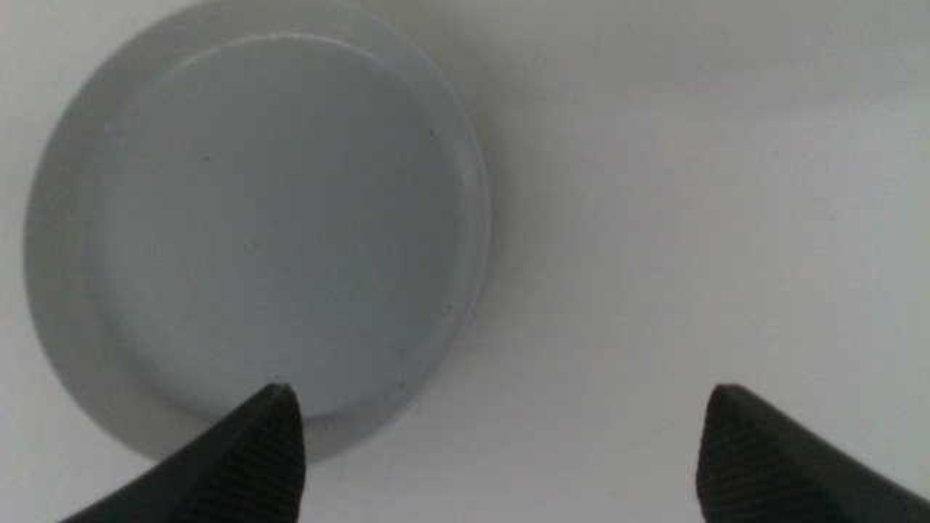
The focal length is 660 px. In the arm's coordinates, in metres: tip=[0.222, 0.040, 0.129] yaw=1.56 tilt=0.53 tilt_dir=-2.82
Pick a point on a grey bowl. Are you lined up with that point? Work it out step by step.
Grey bowl: at (260, 220)
Where the gripper would land: (550, 395)
Error right in the picture ≈ -0.115 m
Error up in the picture ≈ 0.069 m
Picture right, in the arm's axes = (cos(yaw), sin(yaw)) = (cos(1.56), sin(1.56)) = (0.011, 1.000)
Picture up, in the arm's axes = (-sin(yaw), cos(yaw)) = (-1.000, 0.011)
Move = error right × picture right + error up × picture up = -0.115 × (0.011, 1.000) + 0.069 × (-1.000, 0.011) = (-0.070, -0.114) m
New position = tip + move = (0.222, 0.040) + (-0.070, -0.114) = (0.152, -0.074) m
Length of the move = √((-0.070)² + (-0.114)²) = 0.134 m
Lined up (within 0.02 m)? 0.134 ≥ 0.02, so no
